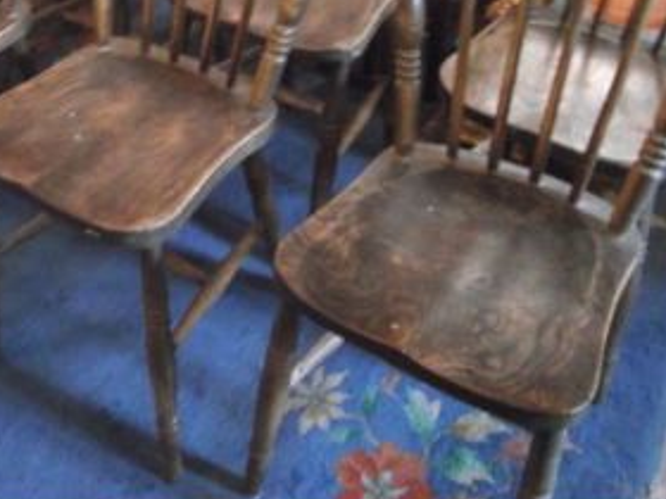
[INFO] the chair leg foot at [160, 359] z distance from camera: 190 centimeters
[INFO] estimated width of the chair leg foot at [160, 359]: 4 centimeters
